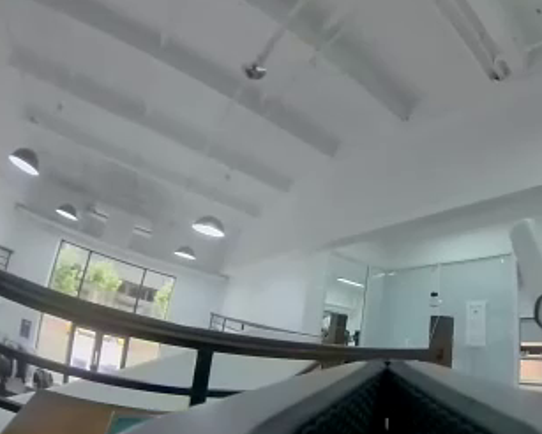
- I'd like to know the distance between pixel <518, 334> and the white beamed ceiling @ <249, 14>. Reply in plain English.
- Straight-line distance, pixel <518, 334> to the white beamed ceiling @ <249, 14>: 5.14 m.
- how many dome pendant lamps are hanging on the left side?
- Four
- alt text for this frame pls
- Tilted upward view of a bright white room with a beamed ceiling, hanging lamps, a dark curved rail and tall windows.
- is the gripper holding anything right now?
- No, nothing is visible between the dark textured fingers at the bottom edge.
